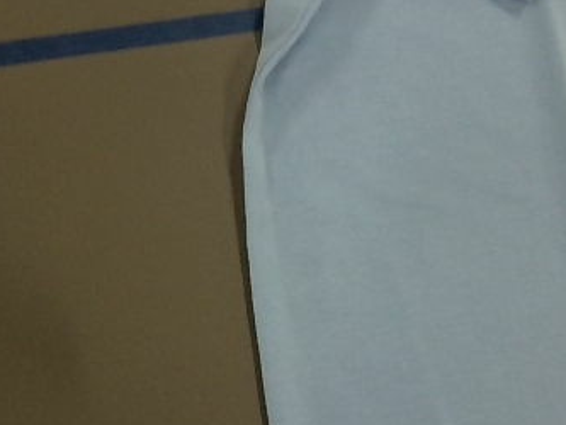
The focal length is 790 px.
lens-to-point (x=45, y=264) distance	28 cm
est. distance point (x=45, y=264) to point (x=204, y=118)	8 cm
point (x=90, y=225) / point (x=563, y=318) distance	18 cm
